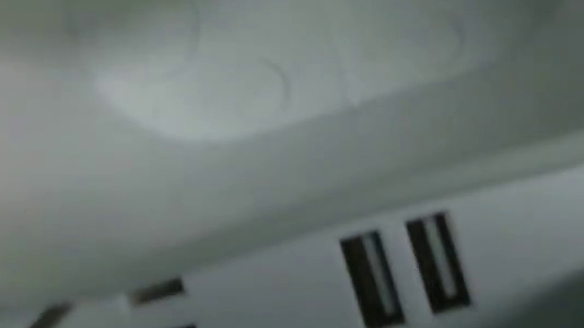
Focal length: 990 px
lens-to-cup holder at x=302, y=6 distance: 12.4cm
the point at x=361, y=248 depth estimate: 11.9cm
depth to the point at x=236, y=39: 12.5cm
the point at x=138, y=62 depth estimate: 12.6cm
depth reading for the point at x=445, y=1: 12.2cm
the point at x=167, y=96 z distance from camera: 12.6cm
